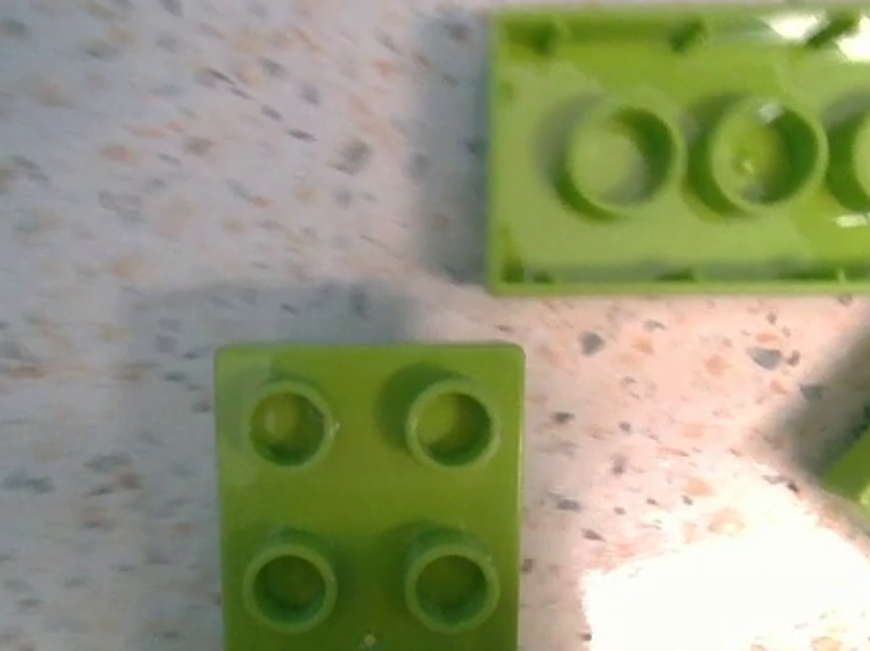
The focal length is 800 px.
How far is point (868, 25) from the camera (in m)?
0.09
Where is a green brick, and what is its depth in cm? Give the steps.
Pixel: (367, 455)
Edges: (226, 628), (516, 628)
Size in pixels = 516 - 226 = 290 px
Actual size: about 3.0 cm
Distance = focal length * actual size / size in pixels = 800 * 3.0 / 290 = 8.3 cm
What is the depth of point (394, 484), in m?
0.08
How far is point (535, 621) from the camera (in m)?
0.11
